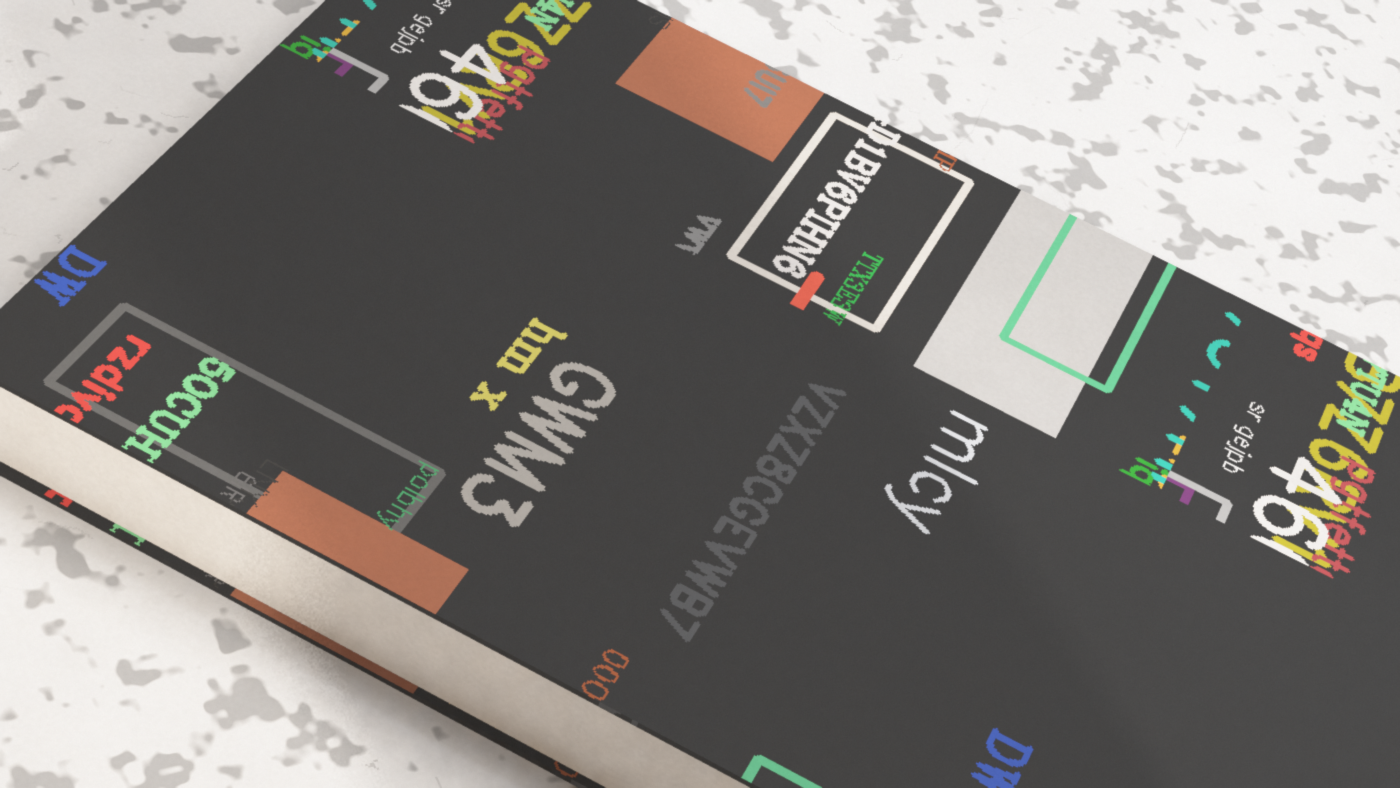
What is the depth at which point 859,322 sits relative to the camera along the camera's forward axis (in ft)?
1.369

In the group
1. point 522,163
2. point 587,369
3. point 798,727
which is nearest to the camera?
point 798,727

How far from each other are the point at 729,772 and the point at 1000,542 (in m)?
0.063

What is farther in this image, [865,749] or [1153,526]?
[1153,526]

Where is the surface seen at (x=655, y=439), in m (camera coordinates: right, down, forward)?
(-0.006, 0.006, 0.389)

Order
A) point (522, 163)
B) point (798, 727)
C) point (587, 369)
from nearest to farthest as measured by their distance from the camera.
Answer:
point (798, 727)
point (587, 369)
point (522, 163)

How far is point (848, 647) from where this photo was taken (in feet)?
1.219

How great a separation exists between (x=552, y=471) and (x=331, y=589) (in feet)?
0.117

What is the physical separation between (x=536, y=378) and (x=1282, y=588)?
11.3 cm

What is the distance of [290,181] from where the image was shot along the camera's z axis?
40.8cm

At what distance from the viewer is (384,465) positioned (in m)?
0.373

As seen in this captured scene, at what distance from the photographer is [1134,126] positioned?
1.641 ft

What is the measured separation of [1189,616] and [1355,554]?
0.034 meters

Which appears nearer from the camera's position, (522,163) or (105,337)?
(105,337)

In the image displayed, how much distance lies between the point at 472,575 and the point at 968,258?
11.1 cm

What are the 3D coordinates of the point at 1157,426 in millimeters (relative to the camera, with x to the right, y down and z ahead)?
(70, 5, 418)

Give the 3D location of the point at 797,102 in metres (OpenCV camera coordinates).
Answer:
(0.016, -0.048, 0.451)

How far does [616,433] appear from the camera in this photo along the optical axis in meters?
0.388

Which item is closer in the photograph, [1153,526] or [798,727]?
[798,727]

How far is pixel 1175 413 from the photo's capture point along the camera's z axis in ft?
1.381

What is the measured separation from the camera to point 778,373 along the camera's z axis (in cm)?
40.5

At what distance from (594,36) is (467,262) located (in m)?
0.062

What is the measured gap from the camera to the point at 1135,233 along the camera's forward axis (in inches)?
18.85
